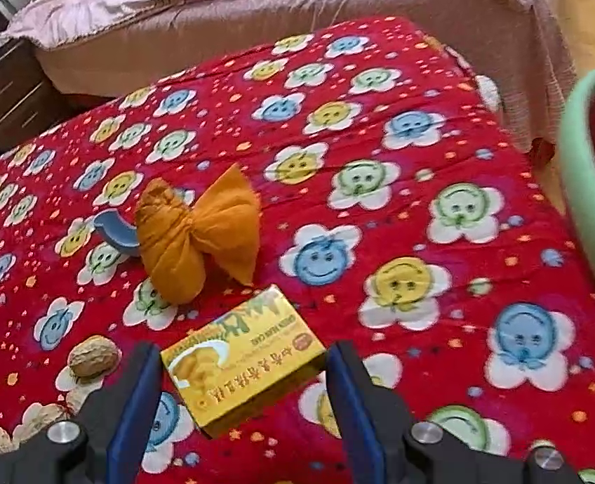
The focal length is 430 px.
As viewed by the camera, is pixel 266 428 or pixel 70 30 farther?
pixel 70 30

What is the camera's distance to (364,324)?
0.18m

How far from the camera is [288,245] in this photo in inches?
8.56

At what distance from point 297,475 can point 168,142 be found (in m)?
0.27

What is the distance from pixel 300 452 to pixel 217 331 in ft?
0.22

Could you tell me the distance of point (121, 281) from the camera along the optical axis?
232mm

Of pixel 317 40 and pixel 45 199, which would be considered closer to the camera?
pixel 45 199

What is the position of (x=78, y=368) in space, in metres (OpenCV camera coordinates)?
(-0.108, 0.064, 0.189)

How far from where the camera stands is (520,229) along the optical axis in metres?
0.18

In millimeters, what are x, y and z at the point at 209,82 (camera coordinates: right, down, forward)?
(-79, -148, 373)

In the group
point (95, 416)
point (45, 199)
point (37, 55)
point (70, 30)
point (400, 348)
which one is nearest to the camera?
point (95, 416)

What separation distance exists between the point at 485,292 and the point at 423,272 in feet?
0.10

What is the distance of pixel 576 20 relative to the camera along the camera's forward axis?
4.392 feet

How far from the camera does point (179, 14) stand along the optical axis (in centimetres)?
102.6

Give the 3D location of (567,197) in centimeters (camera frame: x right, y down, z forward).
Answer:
(12.8, -2.0, 17.2)

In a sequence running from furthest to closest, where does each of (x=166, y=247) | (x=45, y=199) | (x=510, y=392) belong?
(x=45, y=199) > (x=166, y=247) > (x=510, y=392)

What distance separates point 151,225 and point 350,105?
161 mm

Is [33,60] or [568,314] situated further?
[33,60]

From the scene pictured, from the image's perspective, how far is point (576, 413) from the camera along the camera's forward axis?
0.13 meters

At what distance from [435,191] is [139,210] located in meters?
0.15

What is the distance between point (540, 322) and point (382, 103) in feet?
0.58

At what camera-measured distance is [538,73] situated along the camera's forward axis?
0.67 m

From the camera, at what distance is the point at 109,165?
325 mm
